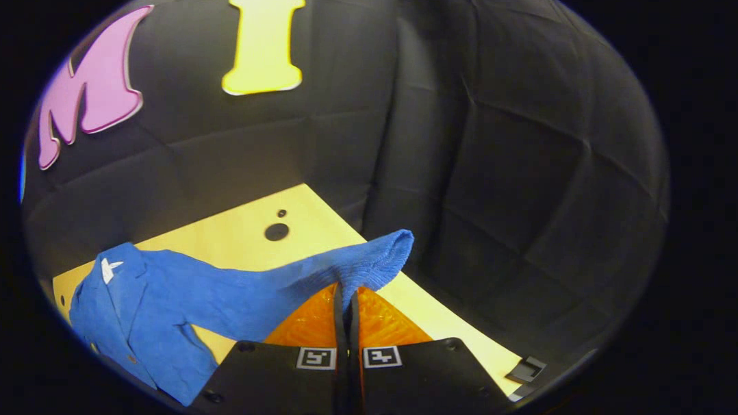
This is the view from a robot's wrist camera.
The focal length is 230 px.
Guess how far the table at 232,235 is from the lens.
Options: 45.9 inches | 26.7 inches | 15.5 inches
15.5 inches

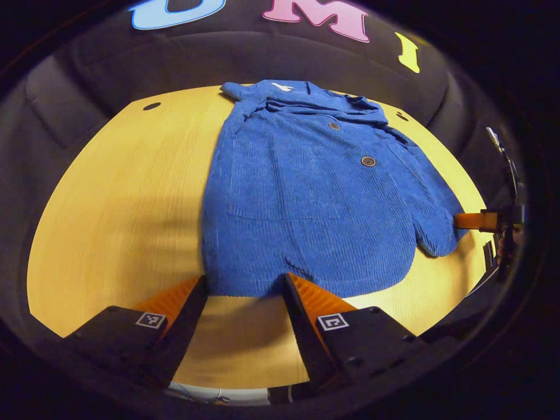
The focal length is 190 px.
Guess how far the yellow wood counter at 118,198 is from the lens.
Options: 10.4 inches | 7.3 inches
7.3 inches

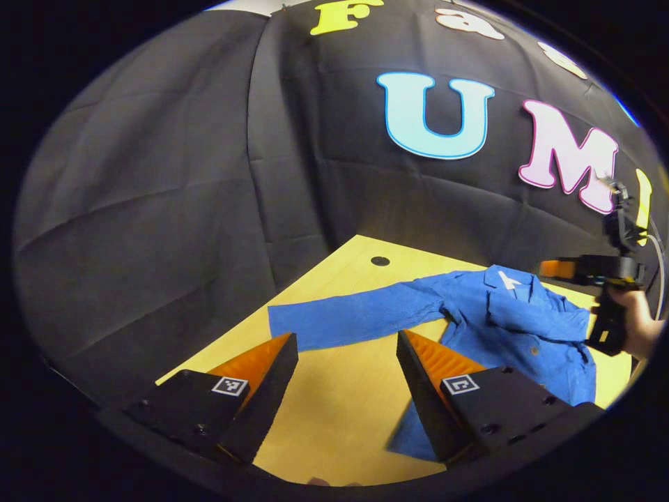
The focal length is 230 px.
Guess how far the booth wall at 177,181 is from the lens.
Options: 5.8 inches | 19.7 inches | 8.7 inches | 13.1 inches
19.7 inches

